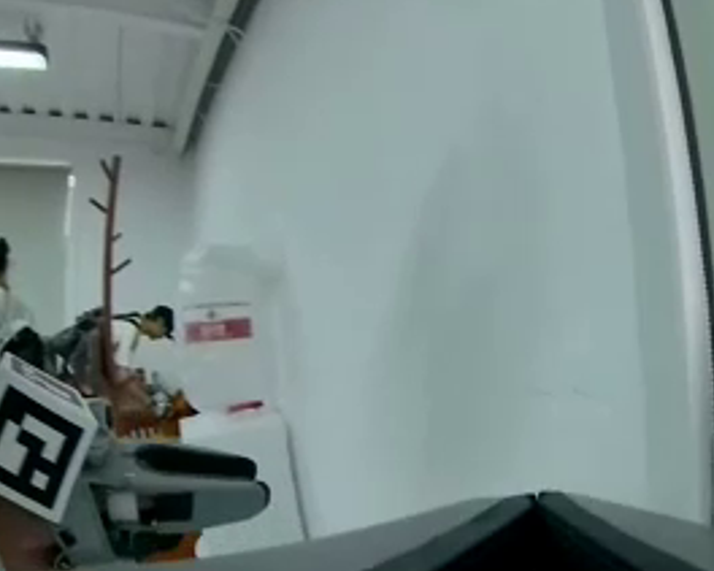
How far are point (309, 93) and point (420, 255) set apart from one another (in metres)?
0.91

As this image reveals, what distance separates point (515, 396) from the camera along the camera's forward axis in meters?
0.57

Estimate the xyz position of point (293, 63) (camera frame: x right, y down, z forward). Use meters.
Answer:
(-0.299, -0.864, 1.623)

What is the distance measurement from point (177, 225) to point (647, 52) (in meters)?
5.00

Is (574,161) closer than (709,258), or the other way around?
(709,258)

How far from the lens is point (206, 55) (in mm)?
3155

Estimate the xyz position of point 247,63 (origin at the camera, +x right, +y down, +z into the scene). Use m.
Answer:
(-0.747, -1.330, 2.528)

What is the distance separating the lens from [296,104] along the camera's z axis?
1536 millimetres

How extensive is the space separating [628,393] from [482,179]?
40.6 centimetres

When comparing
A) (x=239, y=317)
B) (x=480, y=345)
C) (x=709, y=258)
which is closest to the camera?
(x=709, y=258)

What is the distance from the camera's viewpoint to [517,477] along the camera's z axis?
561 millimetres

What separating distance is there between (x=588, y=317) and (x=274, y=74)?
6.071 feet

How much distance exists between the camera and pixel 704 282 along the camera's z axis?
1.084ft

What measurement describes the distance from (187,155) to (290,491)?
14.492 feet

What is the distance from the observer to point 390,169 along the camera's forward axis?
89.5 cm

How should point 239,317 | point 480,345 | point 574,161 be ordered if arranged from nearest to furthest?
point 574,161
point 480,345
point 239,317

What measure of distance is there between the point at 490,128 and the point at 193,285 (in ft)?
3.99

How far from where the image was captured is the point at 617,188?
0.42 metres

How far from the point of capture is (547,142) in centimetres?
51.9

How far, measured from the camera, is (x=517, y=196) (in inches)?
22.31

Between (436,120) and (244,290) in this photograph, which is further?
(244,290)

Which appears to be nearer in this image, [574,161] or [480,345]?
[574,161]

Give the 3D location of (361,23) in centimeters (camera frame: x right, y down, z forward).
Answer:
(-3.8, -73.7, 110.5)
